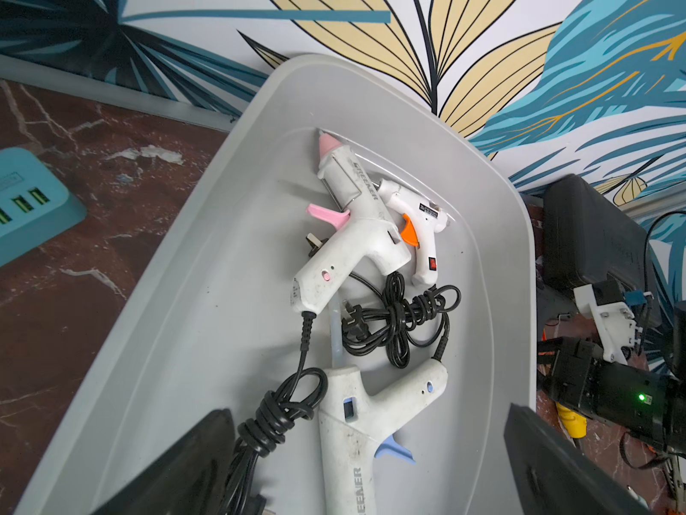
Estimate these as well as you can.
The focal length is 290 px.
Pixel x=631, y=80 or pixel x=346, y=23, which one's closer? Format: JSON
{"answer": "pixel x=346, y=23"}
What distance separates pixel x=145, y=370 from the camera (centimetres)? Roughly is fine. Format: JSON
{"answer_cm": 21}
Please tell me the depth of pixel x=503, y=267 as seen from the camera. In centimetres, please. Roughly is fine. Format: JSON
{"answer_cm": 34}
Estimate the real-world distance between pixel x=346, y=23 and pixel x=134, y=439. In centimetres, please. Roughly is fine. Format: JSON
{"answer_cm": 34}
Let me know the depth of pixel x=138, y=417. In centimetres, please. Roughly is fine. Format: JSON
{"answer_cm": 22}
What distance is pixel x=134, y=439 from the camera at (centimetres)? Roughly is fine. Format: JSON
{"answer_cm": 22}
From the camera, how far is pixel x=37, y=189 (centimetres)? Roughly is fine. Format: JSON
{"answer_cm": 22}
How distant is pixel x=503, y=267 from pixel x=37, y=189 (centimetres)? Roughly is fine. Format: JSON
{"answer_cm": 43}
